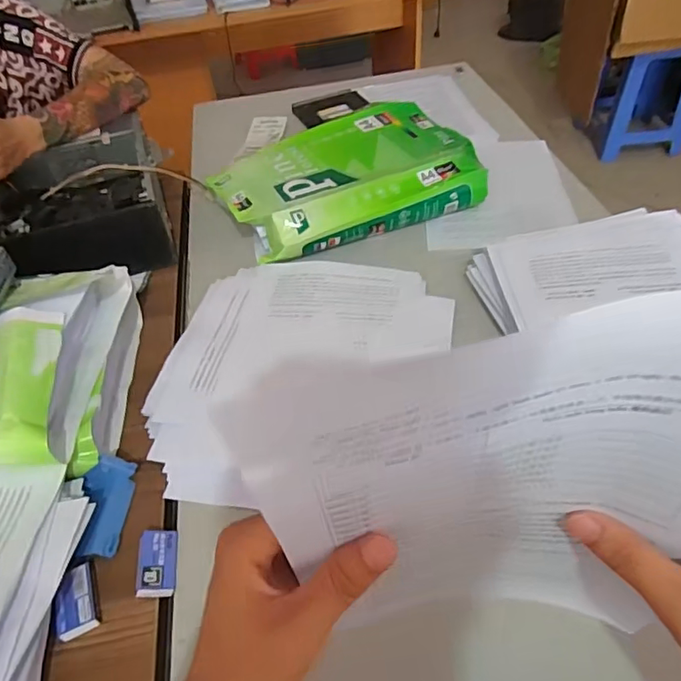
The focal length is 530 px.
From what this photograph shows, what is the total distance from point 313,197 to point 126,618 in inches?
20.64

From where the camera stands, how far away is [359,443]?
0.619 ft

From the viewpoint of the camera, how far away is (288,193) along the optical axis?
0.745 metres

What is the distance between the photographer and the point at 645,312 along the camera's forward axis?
16.4 centimetres

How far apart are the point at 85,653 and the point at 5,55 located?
1.054 metres

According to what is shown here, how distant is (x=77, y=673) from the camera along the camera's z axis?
0.407 m

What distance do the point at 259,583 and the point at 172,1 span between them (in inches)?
82.79

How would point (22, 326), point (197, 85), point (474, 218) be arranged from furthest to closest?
point (197, 85), point (474, 218), point (22, 326)

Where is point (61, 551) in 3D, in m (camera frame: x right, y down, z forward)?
(-0.224, 0.169, 0.427)

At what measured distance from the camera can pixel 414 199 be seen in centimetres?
73.7

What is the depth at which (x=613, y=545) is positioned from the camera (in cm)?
26.1

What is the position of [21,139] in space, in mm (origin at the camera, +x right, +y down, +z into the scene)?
(-469, -295, 784)

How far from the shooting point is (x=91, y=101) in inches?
35.09

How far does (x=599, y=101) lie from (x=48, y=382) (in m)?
2.585

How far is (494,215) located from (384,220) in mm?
181

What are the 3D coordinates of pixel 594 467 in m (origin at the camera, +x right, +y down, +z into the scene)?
(0.113, 0.056, 0.237)

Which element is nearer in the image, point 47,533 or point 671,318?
point 671,318

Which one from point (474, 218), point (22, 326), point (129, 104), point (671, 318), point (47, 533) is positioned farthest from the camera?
point (129, 104)

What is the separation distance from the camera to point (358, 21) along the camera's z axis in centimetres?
196.8

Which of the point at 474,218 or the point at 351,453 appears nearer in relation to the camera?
the point at 351,453

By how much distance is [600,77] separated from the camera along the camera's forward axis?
217.9 centimetres

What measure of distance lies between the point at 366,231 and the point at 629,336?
594 millimetres

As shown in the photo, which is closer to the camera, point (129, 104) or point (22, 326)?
point (22, 326)
